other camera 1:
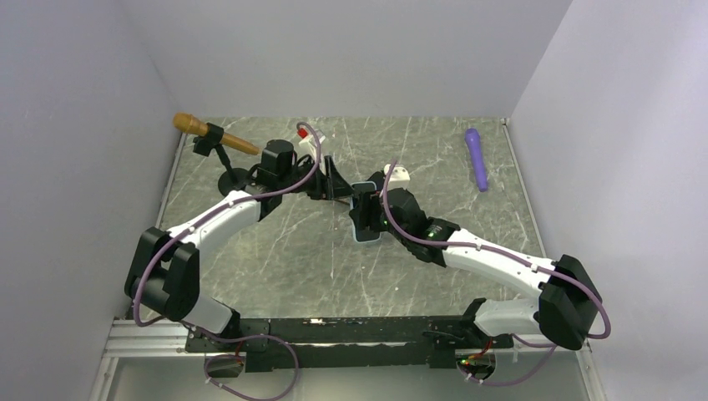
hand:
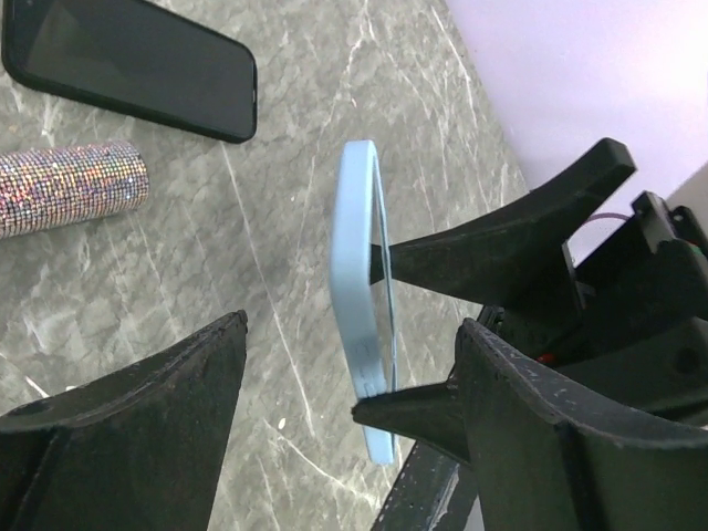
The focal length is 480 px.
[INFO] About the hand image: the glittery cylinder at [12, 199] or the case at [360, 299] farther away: the glittery cylinder
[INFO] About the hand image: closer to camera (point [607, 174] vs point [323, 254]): point [607, 174]
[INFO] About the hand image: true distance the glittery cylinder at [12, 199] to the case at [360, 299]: 7 inches
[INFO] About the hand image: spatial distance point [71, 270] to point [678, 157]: 27 inches
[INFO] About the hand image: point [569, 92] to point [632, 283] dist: 21 inches
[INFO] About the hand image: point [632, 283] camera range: 7 inches
